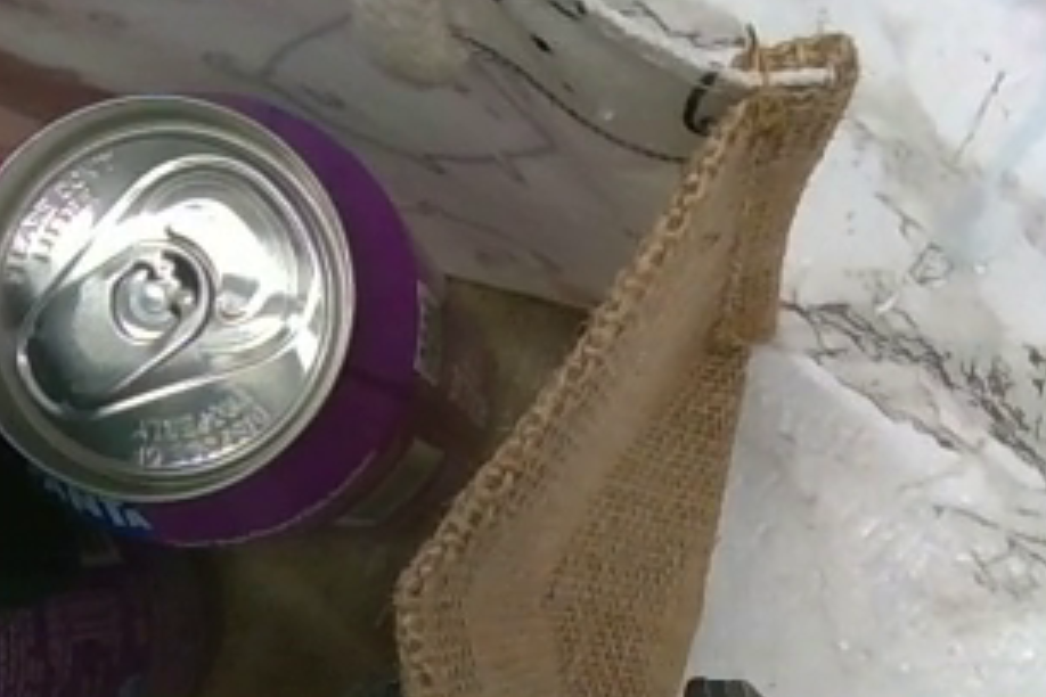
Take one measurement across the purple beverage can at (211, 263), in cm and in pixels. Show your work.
Physical size ≈ 6.1 cm
Edge pixels: (193, 101), (242, 542)
Apparent size = √((242 - 193)² + (542 - 101)²) = 444 px
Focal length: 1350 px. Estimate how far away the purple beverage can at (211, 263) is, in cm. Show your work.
Distance = focal length · physical size / apparent size = 1350 · 6.1 / 444 = 18.5 cm
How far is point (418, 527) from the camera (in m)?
0.29
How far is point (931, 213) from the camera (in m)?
0.29
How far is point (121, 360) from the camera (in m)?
0.18
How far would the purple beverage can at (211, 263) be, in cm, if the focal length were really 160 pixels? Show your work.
Distance = focal length · physical size / apparent size = 160 · 6.1 / 444 = 2.2 cm
